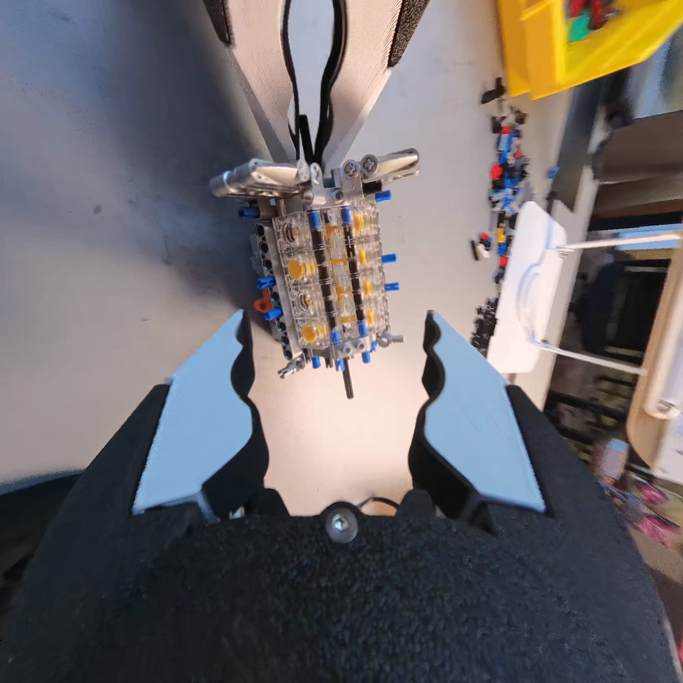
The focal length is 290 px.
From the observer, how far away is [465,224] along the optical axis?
0.301 meters

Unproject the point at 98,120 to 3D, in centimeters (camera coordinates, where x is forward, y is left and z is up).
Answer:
(12.8, 10.9, 9.9)

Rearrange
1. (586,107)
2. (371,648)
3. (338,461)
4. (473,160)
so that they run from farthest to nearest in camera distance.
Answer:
1. (586,107)
2. (473,160)
3. (338,461)
4. (371,648)

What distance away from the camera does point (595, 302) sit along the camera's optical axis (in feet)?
5.240

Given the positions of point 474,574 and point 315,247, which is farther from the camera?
point 315,247

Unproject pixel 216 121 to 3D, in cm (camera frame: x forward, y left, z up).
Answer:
(15.5, 6.8, 11.9)

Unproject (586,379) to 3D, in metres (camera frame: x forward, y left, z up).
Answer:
(3.398, -2.900, -0.449)

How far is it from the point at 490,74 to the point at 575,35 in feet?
0.585

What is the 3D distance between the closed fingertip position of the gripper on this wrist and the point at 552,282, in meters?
0.455

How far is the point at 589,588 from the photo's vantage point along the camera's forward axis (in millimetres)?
48

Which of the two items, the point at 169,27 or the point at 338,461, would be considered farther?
the point at 338,461

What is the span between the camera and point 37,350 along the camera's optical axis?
13.2 cm

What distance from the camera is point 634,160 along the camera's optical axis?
1.769 meters

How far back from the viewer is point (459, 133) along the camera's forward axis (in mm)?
269

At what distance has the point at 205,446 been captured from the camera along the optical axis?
70 millimetres

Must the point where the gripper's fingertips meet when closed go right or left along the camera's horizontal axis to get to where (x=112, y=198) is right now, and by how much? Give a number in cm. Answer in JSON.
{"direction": "left", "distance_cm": 10.9}

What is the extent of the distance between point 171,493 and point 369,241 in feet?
0.428

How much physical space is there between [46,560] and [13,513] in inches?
5.09

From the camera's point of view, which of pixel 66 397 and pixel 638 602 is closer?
pixel 638 602

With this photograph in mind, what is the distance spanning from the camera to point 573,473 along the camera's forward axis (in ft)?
0.212

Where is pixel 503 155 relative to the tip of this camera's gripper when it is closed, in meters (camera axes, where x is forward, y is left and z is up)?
(0.156, -0.175, 0.186)

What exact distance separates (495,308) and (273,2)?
0.359m

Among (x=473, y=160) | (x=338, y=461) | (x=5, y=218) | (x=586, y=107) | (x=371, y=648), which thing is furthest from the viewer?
(x=586, y=107)

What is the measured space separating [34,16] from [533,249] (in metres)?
0.478

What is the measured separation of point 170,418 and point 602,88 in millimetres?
702

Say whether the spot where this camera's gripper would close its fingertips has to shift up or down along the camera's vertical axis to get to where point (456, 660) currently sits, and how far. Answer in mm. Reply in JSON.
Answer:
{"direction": "down", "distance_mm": 57}

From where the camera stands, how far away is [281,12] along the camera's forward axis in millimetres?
100
